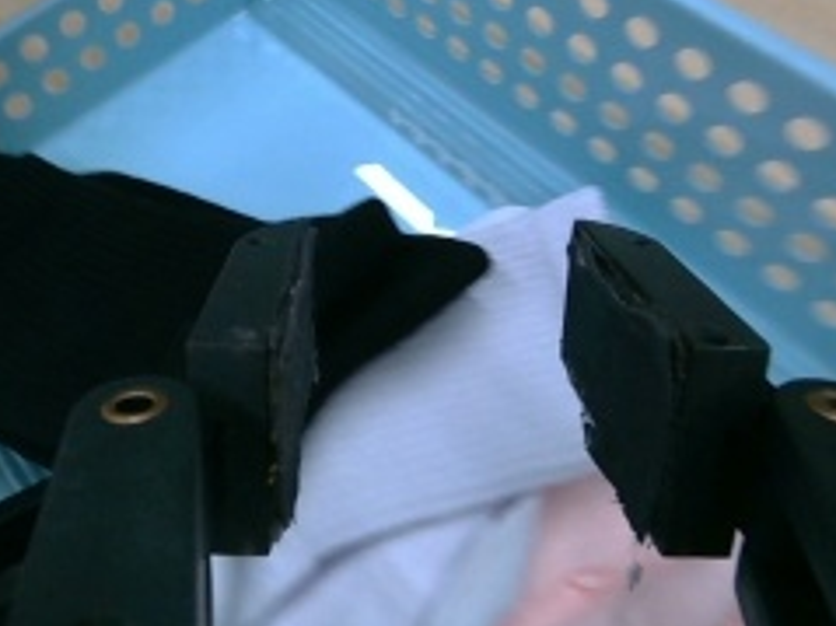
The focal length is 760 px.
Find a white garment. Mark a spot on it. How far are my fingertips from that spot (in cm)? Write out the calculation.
Where the fingertips would meet: pixel (432, 292), depth ≈ 11.2 cm
White garment: pixel (442, 435), depth ≈ 18.5 cm
Forward = object depth - fingertip depth = 18.5 - 11.2 = 7.3 cm
Right of the fingertips ≈ 0.8 cm
Down from the fingertips ≈ 4.0 cm
Straight-line distance = sqrt(forward^2 + right^2 + down^2) = sqrt(7.3^2 + 0.8^2 + 4.0^2) = 8.4 cm
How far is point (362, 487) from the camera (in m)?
0.180
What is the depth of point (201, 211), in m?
0.235
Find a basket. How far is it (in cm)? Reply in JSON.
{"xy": [351, 26], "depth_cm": 28.7}
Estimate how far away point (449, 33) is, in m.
0.248
